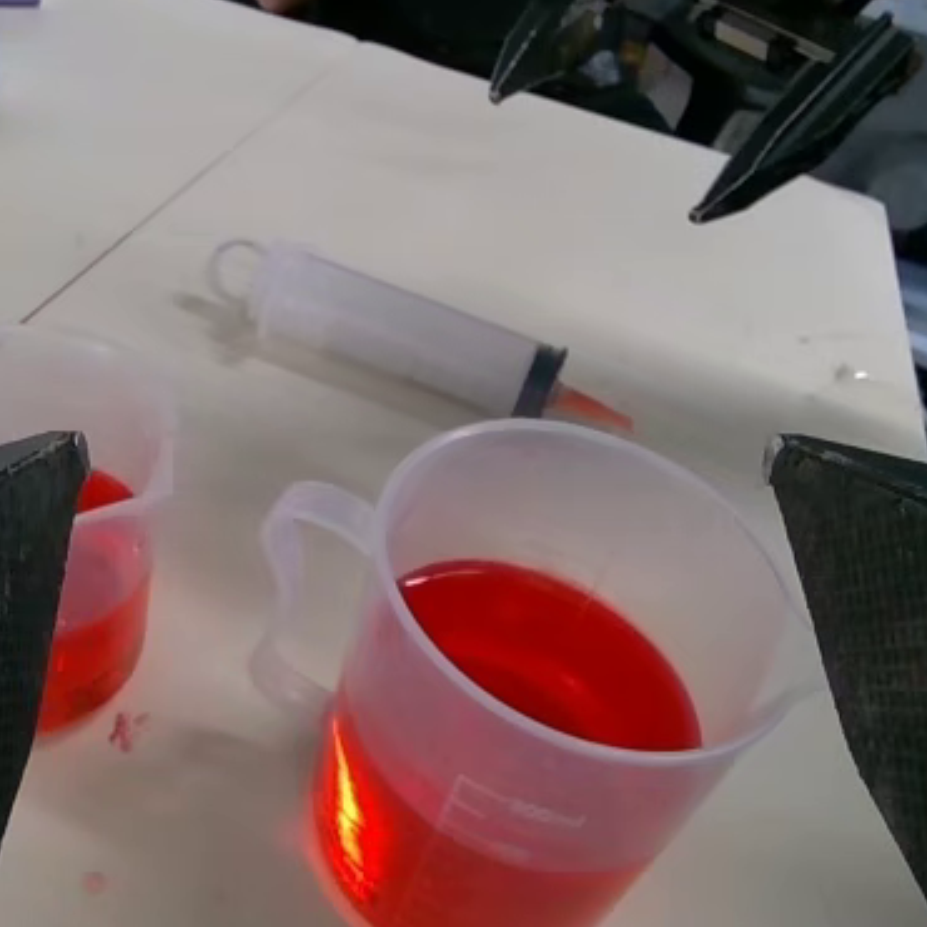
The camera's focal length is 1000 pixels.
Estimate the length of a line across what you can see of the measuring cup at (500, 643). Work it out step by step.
Actual span ≈ 12.4 cm
Endpoints: (319, 840), (667, 462)
Span in the image = √((667 − 319)² + (840 − 462)²) = 514 px
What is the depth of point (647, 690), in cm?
23.1
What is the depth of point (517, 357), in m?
0.387
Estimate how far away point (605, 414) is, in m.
0.411
